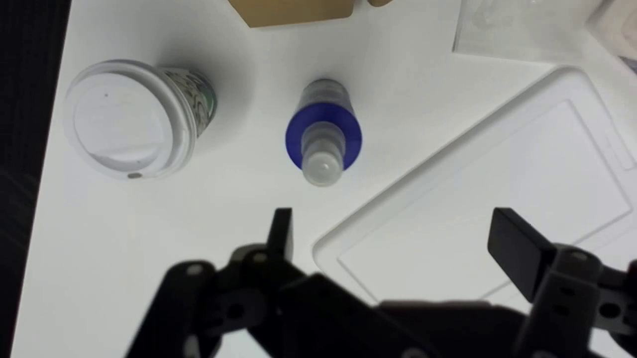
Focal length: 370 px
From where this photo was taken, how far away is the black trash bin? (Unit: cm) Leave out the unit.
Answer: not in this picture
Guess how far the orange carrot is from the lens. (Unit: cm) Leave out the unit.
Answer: no orange carrot in this image
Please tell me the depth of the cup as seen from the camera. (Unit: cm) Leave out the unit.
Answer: 24.5
